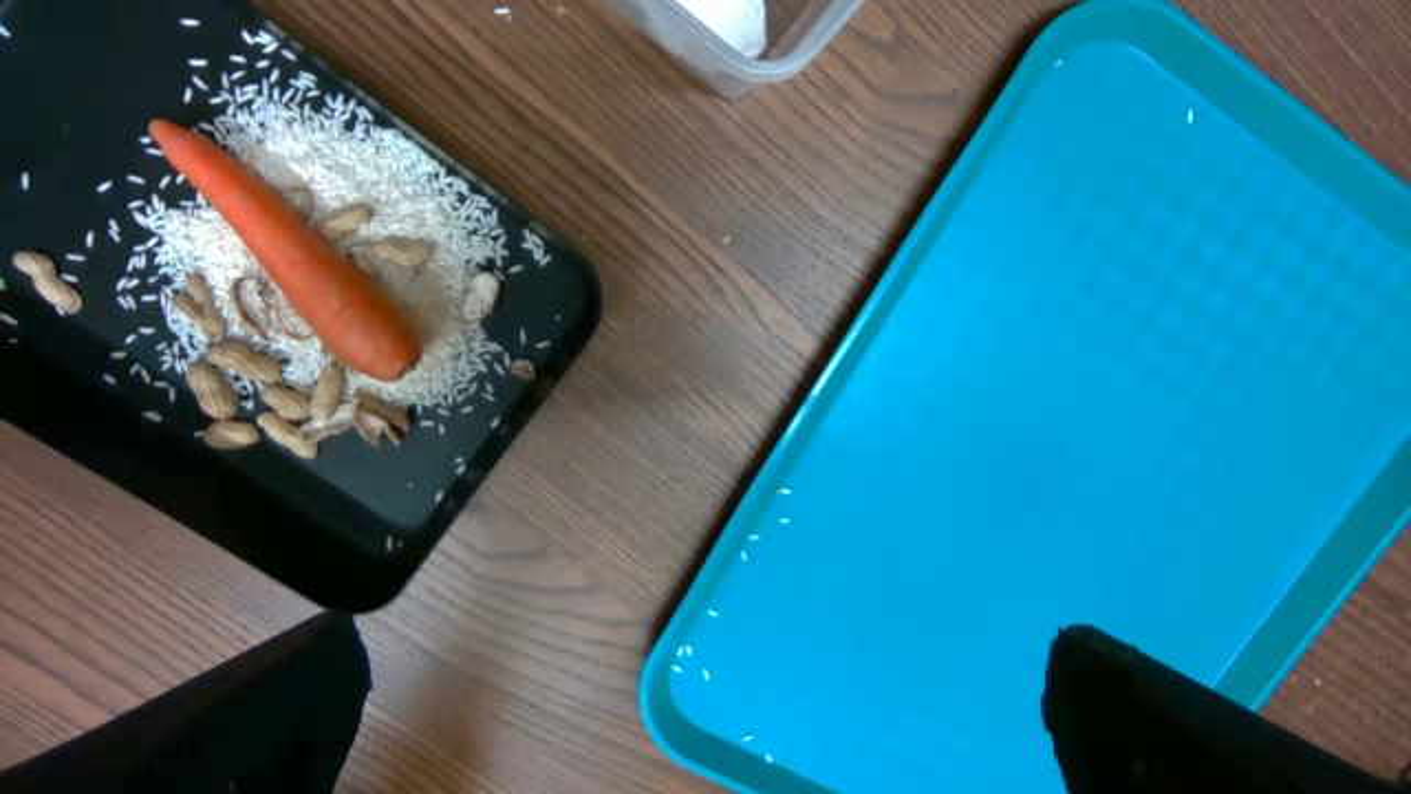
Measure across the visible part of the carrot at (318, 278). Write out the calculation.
Physical size ≈ 12.8 cm
Edge pixels: (189, 131), (403, 374)
Size in the image = √((403 − 189)² + (374 − 131)²) = 324 px
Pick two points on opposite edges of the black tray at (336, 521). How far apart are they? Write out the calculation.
Physical size ≈ 18.9 cm
Edge pixels: (79, 459), (356, 89)
Size in the image = √((356 − 79)² + (459 − 89)²) = 462 px
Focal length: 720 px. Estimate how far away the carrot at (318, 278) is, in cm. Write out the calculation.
Depth = focal length × physical size / size in the image = 720 × 12.8 / 324 = 28.4 cm
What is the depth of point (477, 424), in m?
0.325
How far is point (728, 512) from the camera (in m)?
0.347
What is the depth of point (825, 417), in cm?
33.8
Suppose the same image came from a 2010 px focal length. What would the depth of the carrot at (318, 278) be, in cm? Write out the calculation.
Depth = focal length × physical size / size in the image = 2010 × 12.8 / 324 = 79.4 cm
